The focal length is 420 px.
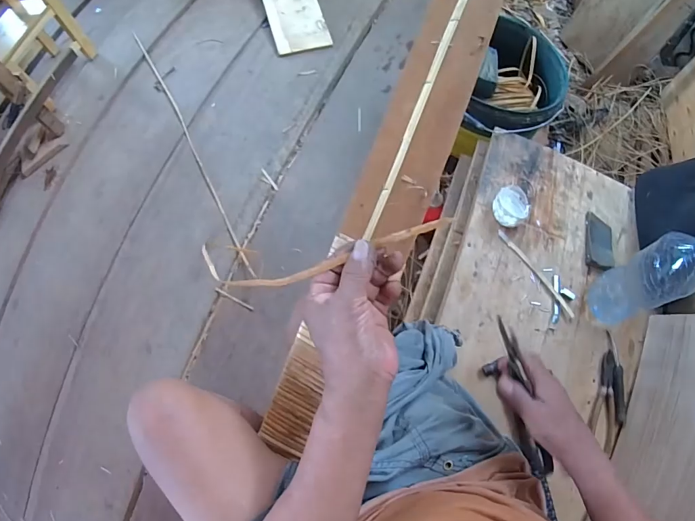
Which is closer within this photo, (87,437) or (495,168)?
(495,168)

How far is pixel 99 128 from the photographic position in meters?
1.035

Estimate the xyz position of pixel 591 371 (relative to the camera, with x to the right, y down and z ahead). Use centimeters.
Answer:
(39.0, 16.4, 55.9)

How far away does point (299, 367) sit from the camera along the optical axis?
44.6 cm

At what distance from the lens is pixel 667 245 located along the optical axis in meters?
0.395

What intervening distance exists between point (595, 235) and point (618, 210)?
0.096 meters

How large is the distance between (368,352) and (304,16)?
3.910ft

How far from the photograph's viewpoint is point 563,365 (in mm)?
563

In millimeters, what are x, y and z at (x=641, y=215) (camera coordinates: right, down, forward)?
(510, -92, 586)

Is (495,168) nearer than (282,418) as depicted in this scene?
No

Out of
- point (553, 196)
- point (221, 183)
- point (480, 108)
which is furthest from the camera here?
point (221, 183)

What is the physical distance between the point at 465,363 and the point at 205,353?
578 mm

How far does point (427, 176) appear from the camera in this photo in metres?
0.413

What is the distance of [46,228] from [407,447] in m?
1.105

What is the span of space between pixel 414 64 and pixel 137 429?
47.9cm

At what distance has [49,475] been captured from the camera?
0.750m

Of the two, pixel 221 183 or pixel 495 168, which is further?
pixel 221 183

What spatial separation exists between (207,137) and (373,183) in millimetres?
767

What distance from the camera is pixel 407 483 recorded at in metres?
0.389

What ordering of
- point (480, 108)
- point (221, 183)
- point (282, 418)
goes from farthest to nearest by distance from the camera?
point (221, 183), point (480, 108), point (282, 418)

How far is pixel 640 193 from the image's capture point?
1.950 ft

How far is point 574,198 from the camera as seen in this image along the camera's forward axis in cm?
64.2

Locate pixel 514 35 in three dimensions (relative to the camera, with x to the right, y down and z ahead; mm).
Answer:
(383, -516, 788)
